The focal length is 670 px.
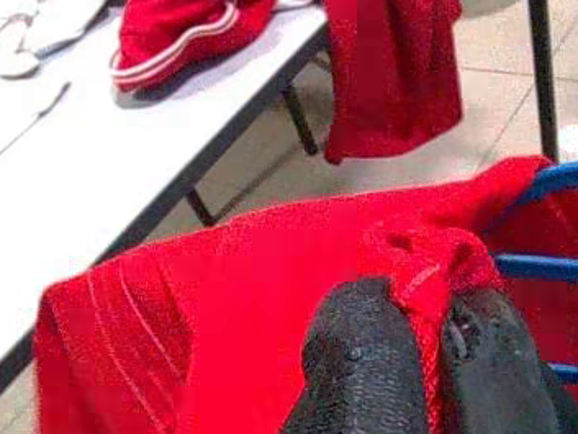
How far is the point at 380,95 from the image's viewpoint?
580 millimetres

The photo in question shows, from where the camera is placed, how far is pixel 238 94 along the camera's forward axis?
470 millimetres

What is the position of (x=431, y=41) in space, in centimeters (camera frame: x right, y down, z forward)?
(12.3, -15.0, 57.3)

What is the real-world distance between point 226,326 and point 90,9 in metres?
0.57

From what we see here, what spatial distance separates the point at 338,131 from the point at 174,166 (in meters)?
0.19

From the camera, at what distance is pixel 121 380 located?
18.4 centimetres

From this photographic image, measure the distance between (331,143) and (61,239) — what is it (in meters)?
0.25

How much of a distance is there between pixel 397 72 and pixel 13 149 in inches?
12.16

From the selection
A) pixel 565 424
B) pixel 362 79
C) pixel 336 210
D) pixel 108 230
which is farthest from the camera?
pixel 362 79

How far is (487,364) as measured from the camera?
6.6 centimetres

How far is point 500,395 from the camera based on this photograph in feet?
0.20

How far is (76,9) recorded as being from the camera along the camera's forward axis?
640 mm

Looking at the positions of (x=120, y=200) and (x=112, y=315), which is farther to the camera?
(x=120, y=200)

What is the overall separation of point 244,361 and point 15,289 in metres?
0.30

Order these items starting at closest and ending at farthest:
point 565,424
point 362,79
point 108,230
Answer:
point 565,424 → point 108,230 → point 362,79

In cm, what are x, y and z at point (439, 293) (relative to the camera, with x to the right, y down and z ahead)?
(1.7, 0.9, 7.6)

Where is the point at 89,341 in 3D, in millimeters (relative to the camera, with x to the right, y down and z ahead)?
(-54, 34, 189)

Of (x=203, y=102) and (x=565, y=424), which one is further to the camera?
(x=203, y=102)

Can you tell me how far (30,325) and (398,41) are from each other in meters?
0.36

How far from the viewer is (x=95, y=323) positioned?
0.19 metres

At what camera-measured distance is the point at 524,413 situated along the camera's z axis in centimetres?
6.0

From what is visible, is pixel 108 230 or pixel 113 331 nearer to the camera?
pixel 113 331

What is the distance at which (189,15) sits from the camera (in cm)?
50.0
